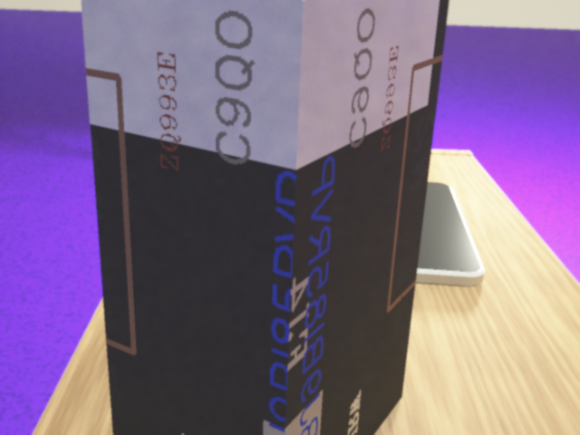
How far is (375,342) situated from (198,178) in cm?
8.9

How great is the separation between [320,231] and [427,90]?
0.07 m

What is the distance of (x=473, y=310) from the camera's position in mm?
325

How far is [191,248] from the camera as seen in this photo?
0.17 metres

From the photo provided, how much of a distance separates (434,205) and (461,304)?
11.1cm

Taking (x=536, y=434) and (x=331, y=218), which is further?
(x=536, y=434)

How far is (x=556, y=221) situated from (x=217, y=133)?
143.6 cm

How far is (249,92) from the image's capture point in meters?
0.15

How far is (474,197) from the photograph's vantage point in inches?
18.50

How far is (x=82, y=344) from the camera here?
0.938ft

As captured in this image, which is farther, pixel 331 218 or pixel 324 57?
pixel 331 218

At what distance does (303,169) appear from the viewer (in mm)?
150

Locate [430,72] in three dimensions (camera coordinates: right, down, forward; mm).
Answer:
(42, -43, 206)

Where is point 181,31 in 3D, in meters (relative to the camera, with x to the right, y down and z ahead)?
(-0.024, -0.041, 0.152)

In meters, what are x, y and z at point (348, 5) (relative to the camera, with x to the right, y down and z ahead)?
(0.013, -0.046, 0.151)

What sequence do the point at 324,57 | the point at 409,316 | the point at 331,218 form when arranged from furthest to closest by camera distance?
the point at 409,316 > the point at 331,218 > the point at 324,57

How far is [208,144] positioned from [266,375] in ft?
0.19

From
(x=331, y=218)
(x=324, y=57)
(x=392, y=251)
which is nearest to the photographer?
(x=324, y=57)

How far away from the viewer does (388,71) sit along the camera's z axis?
0.585ft

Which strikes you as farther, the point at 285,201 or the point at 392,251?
the point at 392,251

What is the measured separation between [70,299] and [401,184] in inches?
37.97

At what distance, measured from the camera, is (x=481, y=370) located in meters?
0.28

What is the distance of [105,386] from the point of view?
10.25 inches
